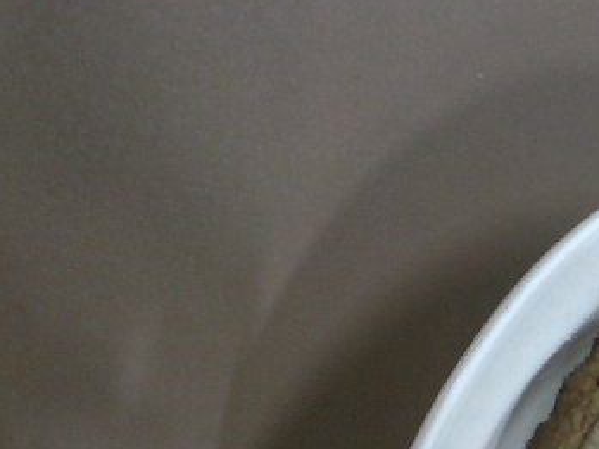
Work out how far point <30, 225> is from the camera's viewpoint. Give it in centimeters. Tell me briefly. Around 13.7 cm.
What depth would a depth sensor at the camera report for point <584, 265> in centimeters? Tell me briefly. Depth: 16.0 cm.
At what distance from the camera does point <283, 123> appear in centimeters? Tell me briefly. Maybe 15.7 cm.
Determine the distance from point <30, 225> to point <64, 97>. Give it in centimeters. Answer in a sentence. That's roughly 2.2 cm.
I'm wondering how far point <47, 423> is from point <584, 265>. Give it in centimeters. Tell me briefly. About 10.7 cm, straight-line.
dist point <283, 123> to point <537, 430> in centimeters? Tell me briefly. roughly 9.4 cm
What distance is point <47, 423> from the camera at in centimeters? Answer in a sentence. It's roughly 14.2 cm from the lens.
